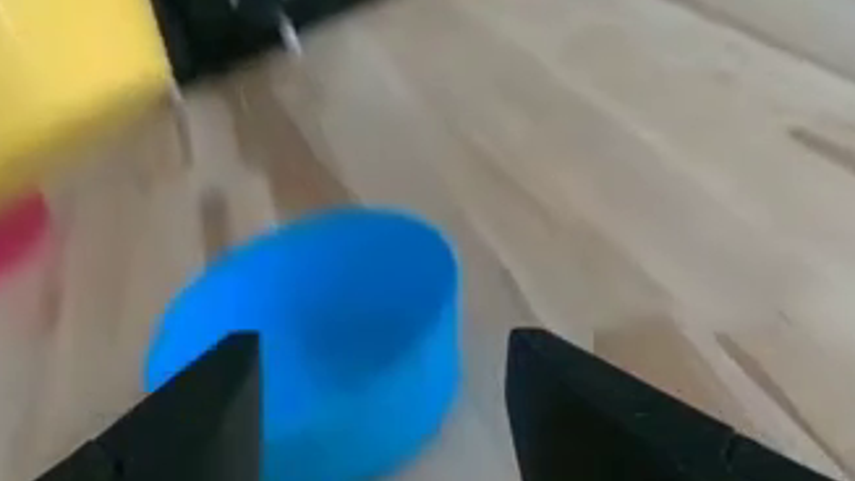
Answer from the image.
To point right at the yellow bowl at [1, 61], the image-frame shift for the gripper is up.
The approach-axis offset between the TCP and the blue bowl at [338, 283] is 234 mm.
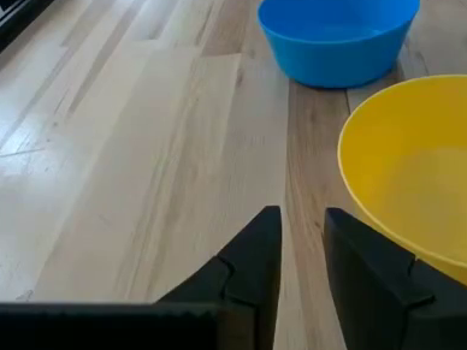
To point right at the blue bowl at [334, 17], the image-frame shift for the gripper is up.
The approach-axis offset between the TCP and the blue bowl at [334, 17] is 275 mm.
